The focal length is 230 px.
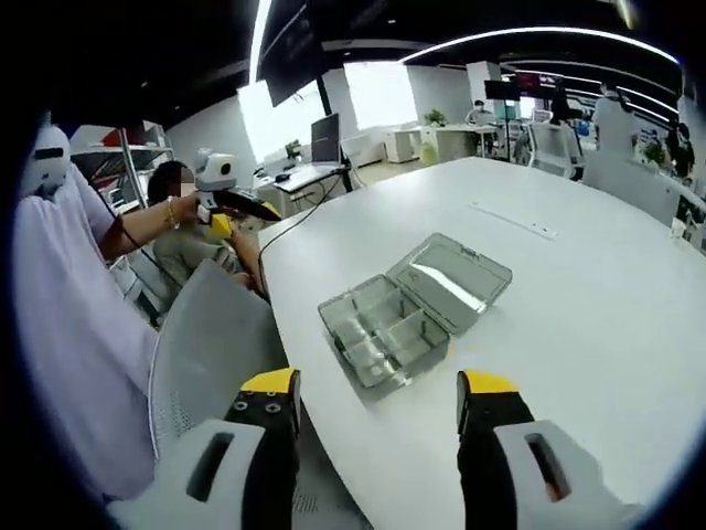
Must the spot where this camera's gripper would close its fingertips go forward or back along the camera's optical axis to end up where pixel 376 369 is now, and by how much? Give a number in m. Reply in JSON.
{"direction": "forward", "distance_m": 0.108}

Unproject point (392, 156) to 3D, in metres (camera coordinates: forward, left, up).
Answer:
(4.555, -0.468, 2.402)

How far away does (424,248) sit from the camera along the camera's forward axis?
382 mm

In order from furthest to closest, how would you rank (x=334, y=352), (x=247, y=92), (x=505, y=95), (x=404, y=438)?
(x=247, y=92) → (x=505, y=95) → (x=334, y=352) → (x=404, y=438)

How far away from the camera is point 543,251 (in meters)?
0.391

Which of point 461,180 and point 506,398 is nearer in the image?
point 506,398

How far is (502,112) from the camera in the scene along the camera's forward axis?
9.580 ft

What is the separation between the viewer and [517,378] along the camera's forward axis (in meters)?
0.220

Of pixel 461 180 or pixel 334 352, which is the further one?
pixel 461 180

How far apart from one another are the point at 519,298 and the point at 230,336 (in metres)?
0.464

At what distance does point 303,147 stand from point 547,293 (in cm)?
321.5

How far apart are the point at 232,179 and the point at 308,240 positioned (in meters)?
0.320

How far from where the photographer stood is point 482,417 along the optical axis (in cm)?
6.3

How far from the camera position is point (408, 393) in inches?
9.75

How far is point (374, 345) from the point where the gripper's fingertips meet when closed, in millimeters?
137

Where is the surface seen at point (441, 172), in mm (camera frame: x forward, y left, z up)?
(962, -326, 436)

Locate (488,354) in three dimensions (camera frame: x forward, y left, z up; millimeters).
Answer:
(261, -154, -113)

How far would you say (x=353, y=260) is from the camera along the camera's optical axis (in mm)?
512

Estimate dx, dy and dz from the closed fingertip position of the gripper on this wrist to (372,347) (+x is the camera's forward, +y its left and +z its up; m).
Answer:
(0.131, 0.009, -0.036)

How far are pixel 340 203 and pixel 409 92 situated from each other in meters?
5.328

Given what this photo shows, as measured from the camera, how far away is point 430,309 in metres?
0.297

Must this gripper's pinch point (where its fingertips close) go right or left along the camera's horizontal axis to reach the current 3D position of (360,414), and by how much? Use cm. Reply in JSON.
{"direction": "left", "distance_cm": 2.3}

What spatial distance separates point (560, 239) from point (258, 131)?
4734 mm

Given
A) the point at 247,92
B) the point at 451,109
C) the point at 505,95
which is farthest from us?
the point at 451,109

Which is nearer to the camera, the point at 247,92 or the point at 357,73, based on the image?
the point at 247,92

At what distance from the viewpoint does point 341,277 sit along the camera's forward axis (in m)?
0.468

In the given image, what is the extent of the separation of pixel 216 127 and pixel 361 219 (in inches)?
177.03
